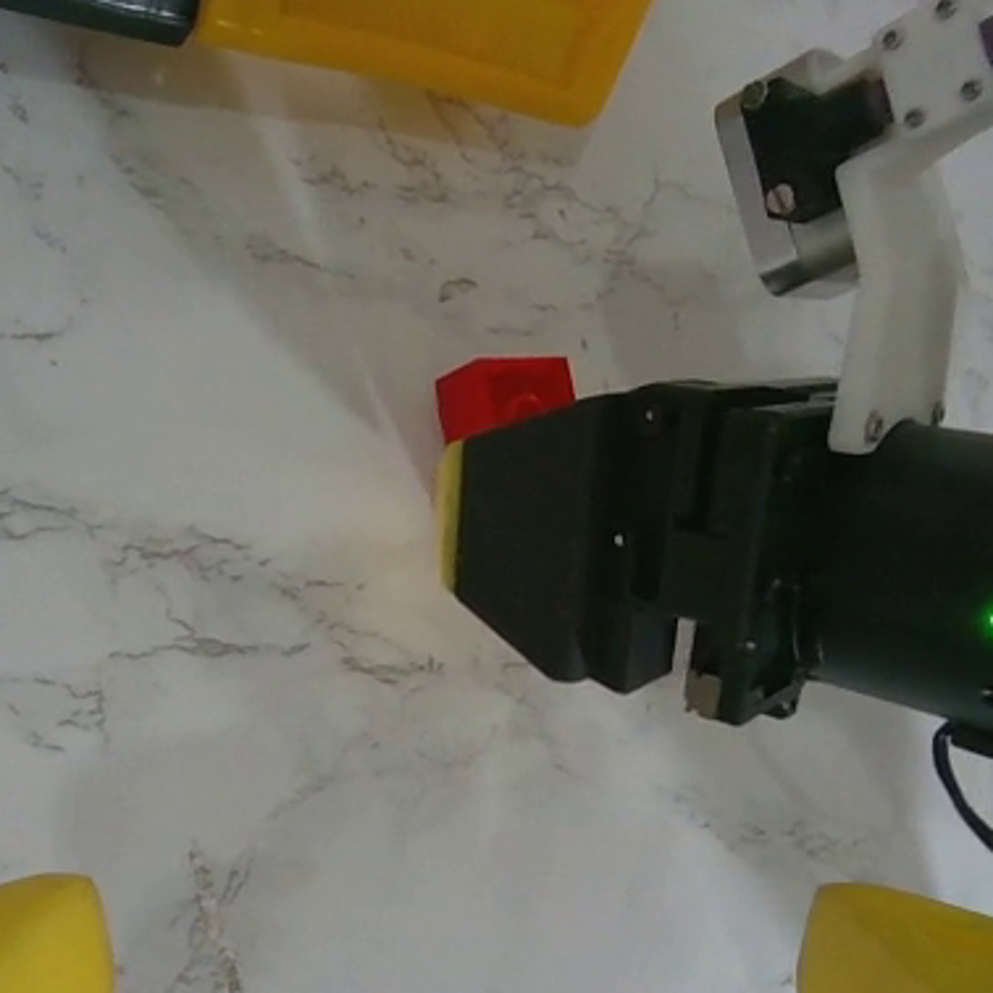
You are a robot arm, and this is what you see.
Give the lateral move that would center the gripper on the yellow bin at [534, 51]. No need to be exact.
2 cm right.
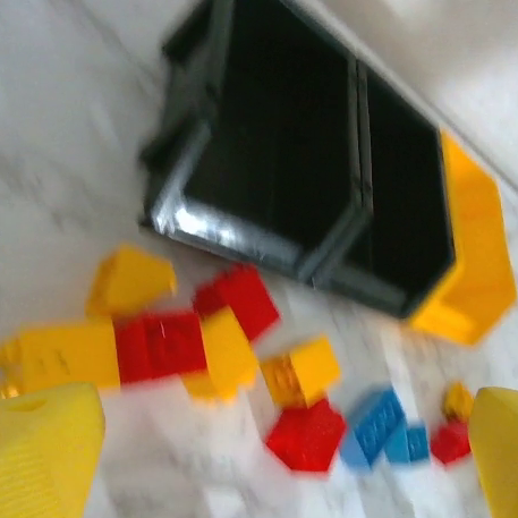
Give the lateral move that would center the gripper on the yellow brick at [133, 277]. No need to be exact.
8 cm left.
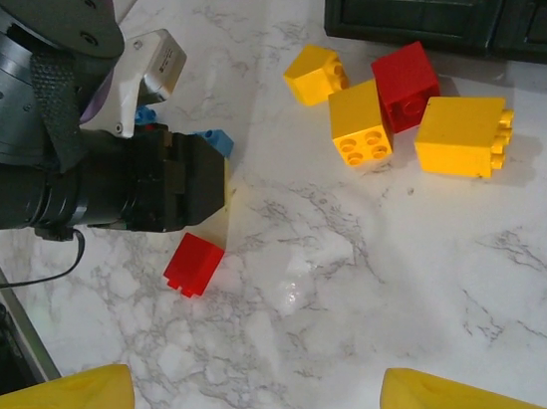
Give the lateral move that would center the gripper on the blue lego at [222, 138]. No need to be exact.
3 cm left.
